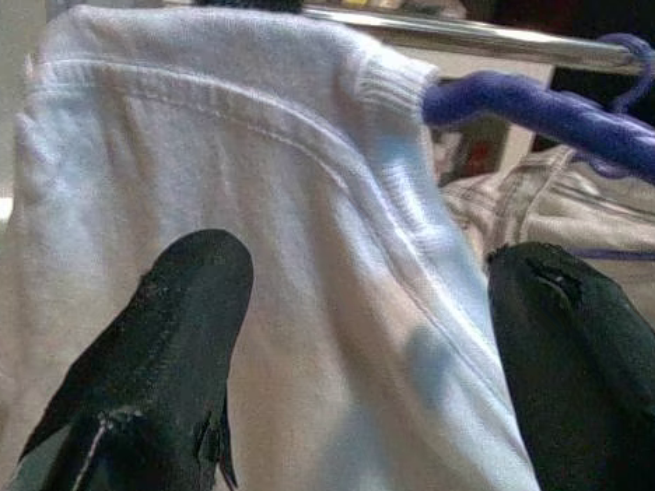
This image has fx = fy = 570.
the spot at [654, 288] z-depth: 20 inches
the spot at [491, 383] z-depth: 4 inches
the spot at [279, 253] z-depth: 5 inches
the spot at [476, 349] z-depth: 5 inches
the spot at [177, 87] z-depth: 6 inches
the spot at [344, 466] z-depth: 5 inches
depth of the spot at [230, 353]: 4 inches
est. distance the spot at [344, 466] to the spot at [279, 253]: 2 inches
